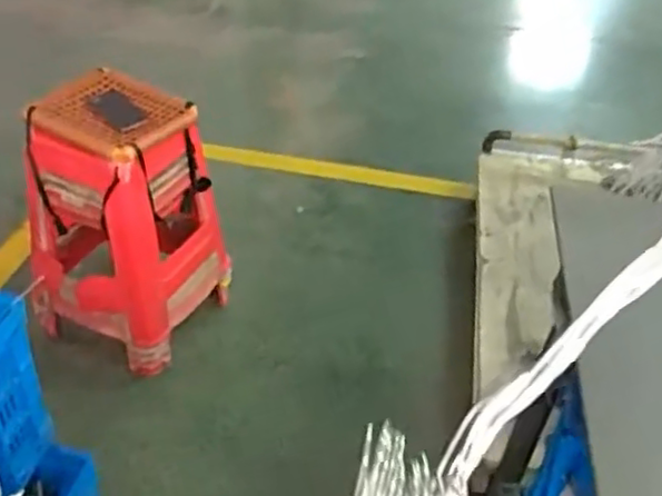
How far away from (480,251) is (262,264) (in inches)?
24.70

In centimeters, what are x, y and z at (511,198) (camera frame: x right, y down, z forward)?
(56.3, -15.5, 229.9)

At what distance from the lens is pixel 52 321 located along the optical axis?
1.82 meters

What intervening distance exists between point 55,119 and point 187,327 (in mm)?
641

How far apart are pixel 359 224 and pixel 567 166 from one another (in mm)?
747

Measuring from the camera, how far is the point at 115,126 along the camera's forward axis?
62.51 inches

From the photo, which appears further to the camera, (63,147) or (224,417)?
(224,417)

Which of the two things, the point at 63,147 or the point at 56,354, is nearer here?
the point at 63,147

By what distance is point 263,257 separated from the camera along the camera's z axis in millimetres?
2147

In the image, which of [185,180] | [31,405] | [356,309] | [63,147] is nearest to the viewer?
[31,405]

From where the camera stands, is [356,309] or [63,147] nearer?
[63,147]

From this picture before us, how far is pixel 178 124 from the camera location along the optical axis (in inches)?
62.91

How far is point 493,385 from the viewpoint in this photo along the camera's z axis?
169.3 centimetres

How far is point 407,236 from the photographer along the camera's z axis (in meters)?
2.27

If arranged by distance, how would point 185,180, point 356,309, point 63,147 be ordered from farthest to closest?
point 356,309 > point 185,180 > point 63,147

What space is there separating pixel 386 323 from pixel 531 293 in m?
0.38

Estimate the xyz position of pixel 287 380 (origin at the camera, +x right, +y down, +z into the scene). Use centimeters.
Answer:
(-10.6, 32.4, 179.3)

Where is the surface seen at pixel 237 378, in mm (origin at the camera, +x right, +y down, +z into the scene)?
(-228, 319, 1795)

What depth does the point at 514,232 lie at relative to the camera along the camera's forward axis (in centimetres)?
217.1

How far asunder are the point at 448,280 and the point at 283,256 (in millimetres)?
484

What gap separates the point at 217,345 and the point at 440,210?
0.92 metres

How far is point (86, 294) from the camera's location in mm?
1747

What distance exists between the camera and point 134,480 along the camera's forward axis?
160.7 centimetres
